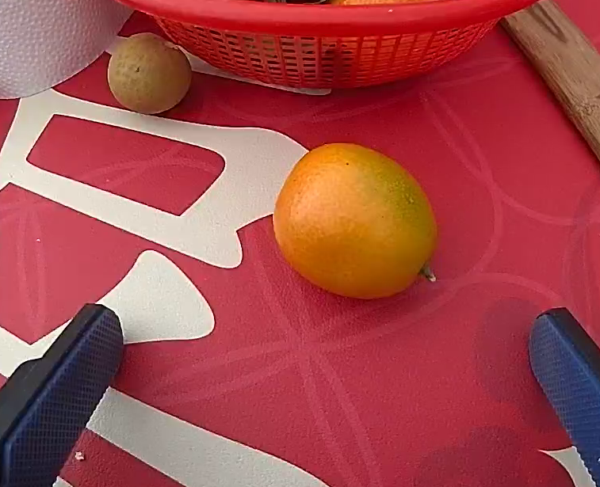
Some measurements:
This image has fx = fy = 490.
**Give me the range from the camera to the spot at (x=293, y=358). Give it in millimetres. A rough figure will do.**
About 114 millimetres from the camera.

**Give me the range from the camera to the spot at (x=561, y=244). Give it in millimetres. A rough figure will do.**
About 124 millimetres from the camera.

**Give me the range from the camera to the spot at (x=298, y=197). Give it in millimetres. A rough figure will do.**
About 104 millimetres from the camera.

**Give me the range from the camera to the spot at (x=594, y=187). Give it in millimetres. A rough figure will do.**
About 132 millimetres from the camera.

